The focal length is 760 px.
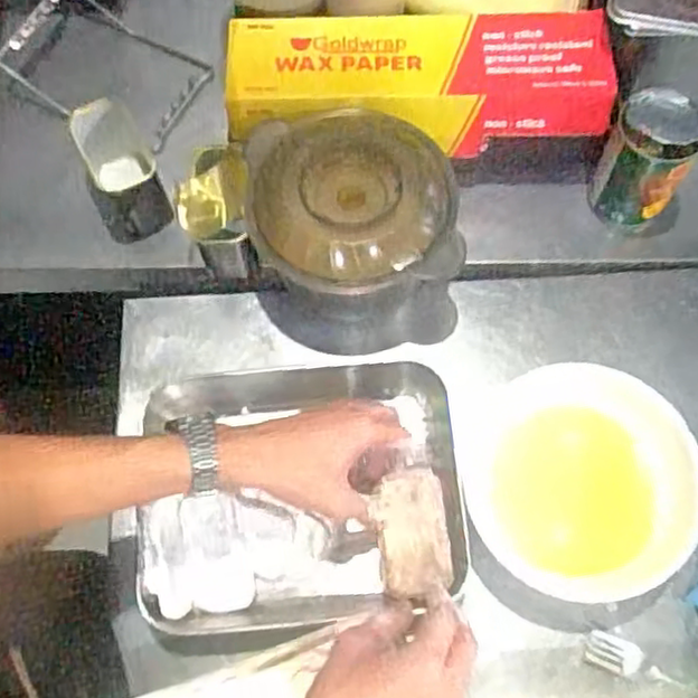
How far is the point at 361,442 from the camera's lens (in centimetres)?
54.2

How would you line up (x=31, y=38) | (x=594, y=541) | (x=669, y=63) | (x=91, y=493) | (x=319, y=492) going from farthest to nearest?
(x=31, y=38) > (x=669, y=63) > (x=594, y=541) > (x=319, y=492) > (x=91, y=493)

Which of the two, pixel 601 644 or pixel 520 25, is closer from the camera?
pixel 601 644

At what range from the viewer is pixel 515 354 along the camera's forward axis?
2.328ft

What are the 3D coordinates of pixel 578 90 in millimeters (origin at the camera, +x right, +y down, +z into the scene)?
(201, -227, 669)

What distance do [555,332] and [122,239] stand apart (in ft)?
1.413

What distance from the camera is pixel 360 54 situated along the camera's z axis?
69.5 cm

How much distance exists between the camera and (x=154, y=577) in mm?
584

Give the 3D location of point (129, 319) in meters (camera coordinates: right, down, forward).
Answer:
(-0.209, -0.028, 0.729)

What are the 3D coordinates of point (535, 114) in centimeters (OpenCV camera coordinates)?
(16.7, -20.9, 68.3)

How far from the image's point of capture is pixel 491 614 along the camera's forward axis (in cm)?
60.8

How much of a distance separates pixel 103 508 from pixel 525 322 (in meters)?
0.421

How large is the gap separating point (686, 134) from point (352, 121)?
283 millimetres

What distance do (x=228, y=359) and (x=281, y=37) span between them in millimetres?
299

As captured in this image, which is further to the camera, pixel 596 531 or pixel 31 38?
pixel 31 38

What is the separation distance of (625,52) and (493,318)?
25.6 centimetres

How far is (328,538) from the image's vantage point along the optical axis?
2.056 ft

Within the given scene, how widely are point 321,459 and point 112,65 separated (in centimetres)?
57.0

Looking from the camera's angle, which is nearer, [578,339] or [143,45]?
[578,339]

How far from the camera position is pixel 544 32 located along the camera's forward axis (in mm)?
691

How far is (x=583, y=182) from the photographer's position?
741mm

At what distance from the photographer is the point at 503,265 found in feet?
2.411

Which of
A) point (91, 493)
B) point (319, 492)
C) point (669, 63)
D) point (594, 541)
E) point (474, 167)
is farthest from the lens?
point (474, 167)
